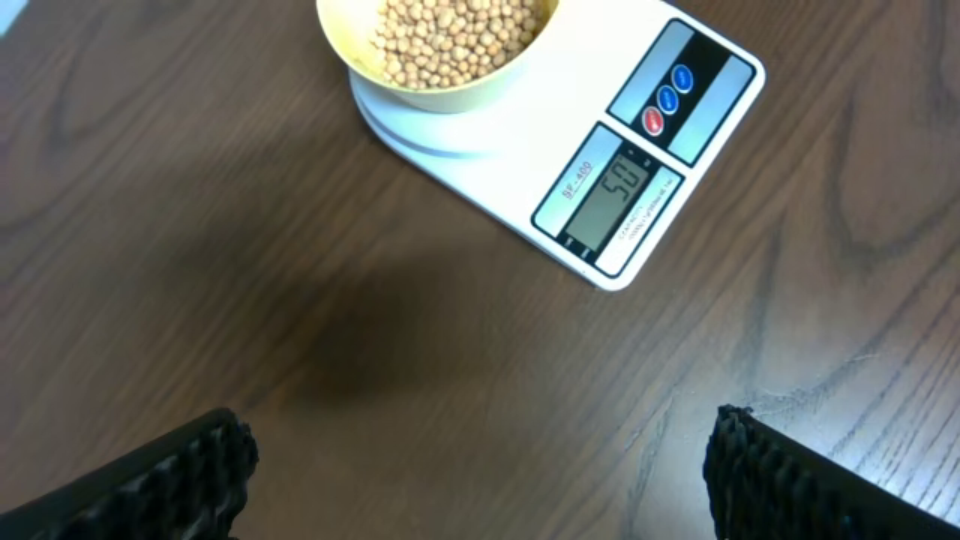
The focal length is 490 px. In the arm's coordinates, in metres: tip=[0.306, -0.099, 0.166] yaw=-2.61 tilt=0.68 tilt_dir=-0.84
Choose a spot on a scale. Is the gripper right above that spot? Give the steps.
Scale: pixel (581, 158)
Spot straight below the gripper: (531, 399)
Gap right in the picture ~ 0.029 m
Gap up in the picture ~ 0.126 m
Picture right, in the arm's axes = (cos(yaw), sin(yaw)) = (cos(-2.61), sin(-2.61)) = (-0.862, -0.507)
Picture up, in the arm's axes = (-sin(yaw), cos(yaw)) = (0.507, -0.862)
Move = gap right * picture right + gap up * picture up = 0.029 * (-0.862, -0.507) + 0.126 * (0.507, -0.862) = (0.039, -0.123) m
New position = tip + move = (0.306, -0.099) + (0.039, -0.123) = (0.345, -0.222) m
Length of the move = sqrt(0.039**2 + (-0.123)**2) = 0.129 m
Lined up (within 0.02 m)? 0.129 >= 0.02, so no
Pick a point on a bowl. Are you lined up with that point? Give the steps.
Bowl: pixel (354, 24)
Spot straight below the gripper: (531, 399)
Gap right in the picture ~ -0.082 m
Gap up in the picture ~ 0.183 m
Picture right, in the arm's axes = (cos(yaw), sin(yaw)) = (cos(-2.61), sin(-2.61)) = (-0.862, -0.507)
Picture up, in the arm's axes = (-sin(yaw), cos(yaw)) = (0.507, -0.862)
Move = gap right * picture right + gap up * picture up = -0.082 * (-0.862, -0.507) + 0.183 * (0.507, -0.862) = (0.163, -0.116) m
New position = tip + move = (0.306, -0.099) + (0.163, -0.116) = (0.469, -0.215) m
Length of the move = sqrt(0.163**2 + (-0.116)**2) = 0.200 m
Lined up (within 0.02 m)? 0.200 >= 0.02, so no
